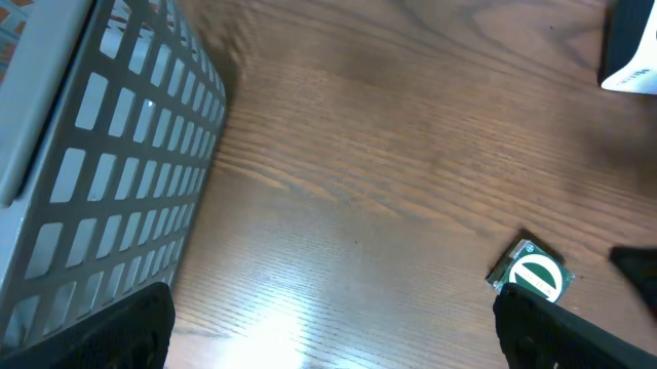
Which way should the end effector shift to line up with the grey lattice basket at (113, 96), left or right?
left
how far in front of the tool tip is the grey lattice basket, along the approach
about 10.3cm
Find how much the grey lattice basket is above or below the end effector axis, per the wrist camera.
up by 3.8cm
